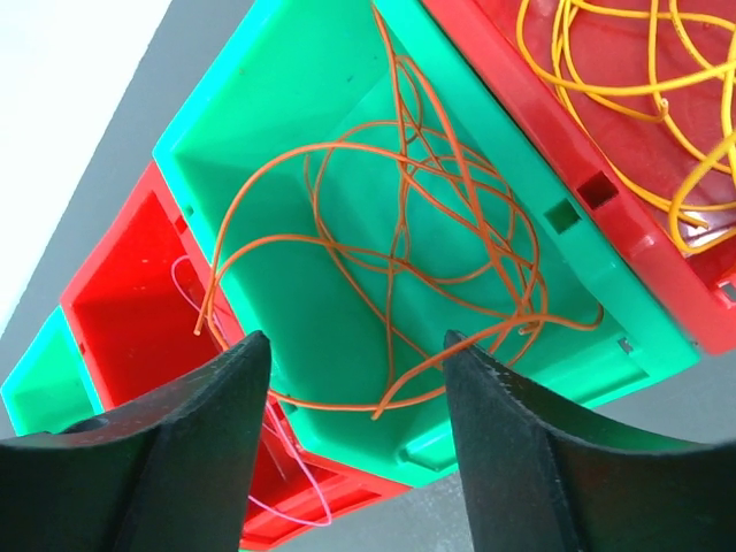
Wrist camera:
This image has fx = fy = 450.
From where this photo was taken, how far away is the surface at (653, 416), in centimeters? Close to 17.4 cm.
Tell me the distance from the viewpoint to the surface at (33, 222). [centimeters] Approximately 43.1 cm.
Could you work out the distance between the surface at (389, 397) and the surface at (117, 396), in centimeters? Close to 15.0 cm.
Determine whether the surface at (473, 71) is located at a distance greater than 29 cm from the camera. no
